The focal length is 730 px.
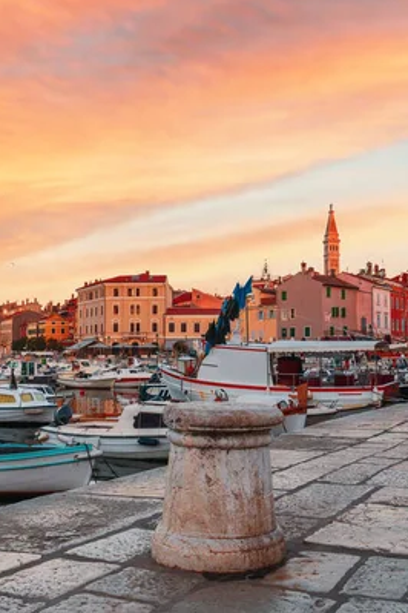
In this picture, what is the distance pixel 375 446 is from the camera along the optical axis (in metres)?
10.3

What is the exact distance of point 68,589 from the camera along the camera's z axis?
3.82 m

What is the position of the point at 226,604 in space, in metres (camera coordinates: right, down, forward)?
(0.11, 1.45, 3.56)

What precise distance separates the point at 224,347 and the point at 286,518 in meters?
19.6

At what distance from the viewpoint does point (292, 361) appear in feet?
94.6

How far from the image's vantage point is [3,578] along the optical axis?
13.2 ft

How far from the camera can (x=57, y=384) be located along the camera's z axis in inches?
2277

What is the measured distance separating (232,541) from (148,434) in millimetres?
13188

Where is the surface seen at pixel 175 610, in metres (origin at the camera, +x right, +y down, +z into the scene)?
(-0.13, 1.44, 3.47)

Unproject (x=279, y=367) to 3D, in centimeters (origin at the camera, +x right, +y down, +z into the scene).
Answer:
(297, 241, 2870)

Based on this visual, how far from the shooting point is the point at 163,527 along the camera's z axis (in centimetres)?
429

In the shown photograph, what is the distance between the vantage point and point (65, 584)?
390cm

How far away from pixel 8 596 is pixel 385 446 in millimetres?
7496

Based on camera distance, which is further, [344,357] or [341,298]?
[341,298]

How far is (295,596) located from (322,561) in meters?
0.68

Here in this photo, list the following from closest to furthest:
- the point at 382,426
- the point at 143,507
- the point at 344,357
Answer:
1. the point at 143,507
2. the point at 382,426
3. the point at 344,357

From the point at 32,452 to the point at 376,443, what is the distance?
644 centimetres

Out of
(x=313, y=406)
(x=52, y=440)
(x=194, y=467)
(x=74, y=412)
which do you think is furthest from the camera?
(x=74, y=412)

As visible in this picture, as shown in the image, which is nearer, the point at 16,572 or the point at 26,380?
the point at 16,572

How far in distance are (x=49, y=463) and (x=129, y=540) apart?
8991mm

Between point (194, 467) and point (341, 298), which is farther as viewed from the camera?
point (341, 298)

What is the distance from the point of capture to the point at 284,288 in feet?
258

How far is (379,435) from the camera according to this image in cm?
1181
